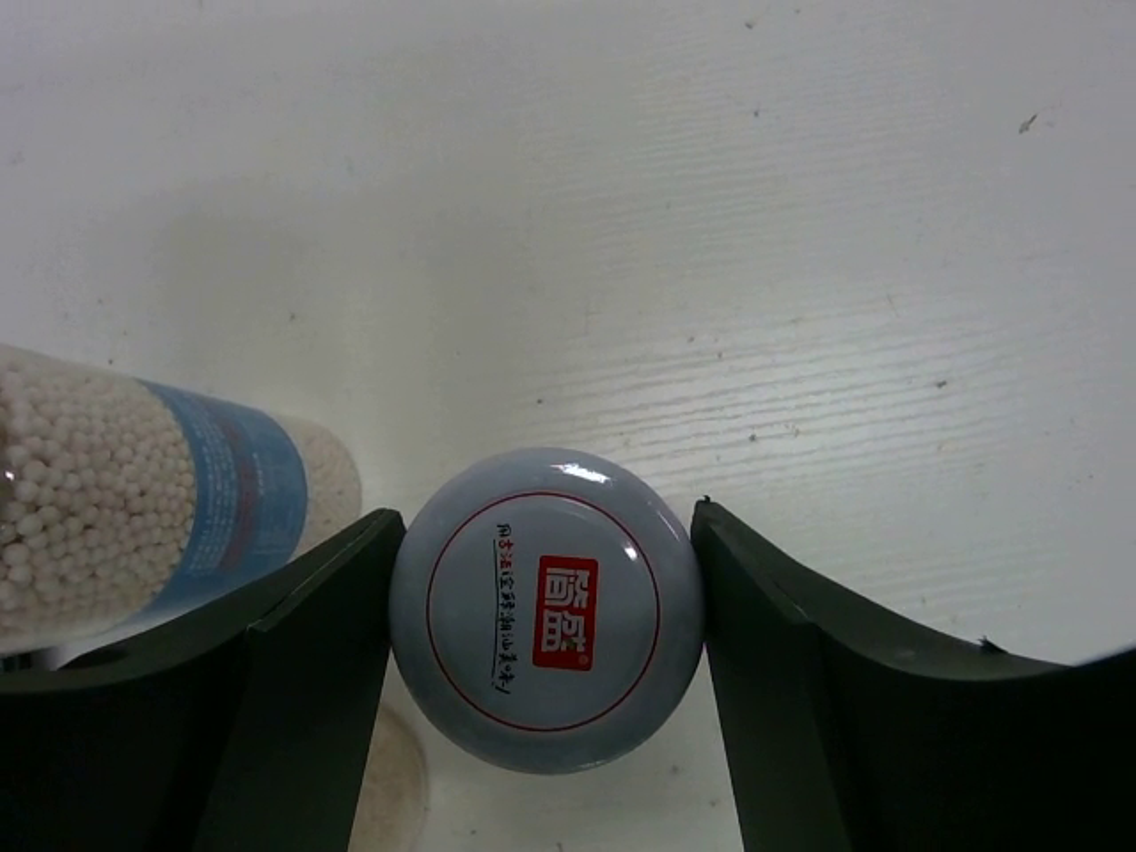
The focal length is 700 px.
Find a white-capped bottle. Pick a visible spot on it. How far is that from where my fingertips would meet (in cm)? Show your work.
Where the fingertips would meet: pixel (547, 522), depth ~ 14.9 cm
White-capped bottle: pixel (545, 609), depth ~ 12.3 cm
Forward = object depth - fingertip depth = 12.3 - 14.9 = -2.6 cm
Right of the fingertips ~ 0.1 cm
Down from the fingertips ~ 1.2 cm
Straight-line distance = sqrt(forward**2 + right**2 + down**2) = sqrt((-2.6)**2 + 0.1**2 + 1.2**2) = 2.9 cm
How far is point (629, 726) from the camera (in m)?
0.123
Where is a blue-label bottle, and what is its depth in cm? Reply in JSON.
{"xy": [160, 478], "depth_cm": 13.9}
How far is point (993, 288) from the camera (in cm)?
22.2
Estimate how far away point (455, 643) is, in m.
0.124
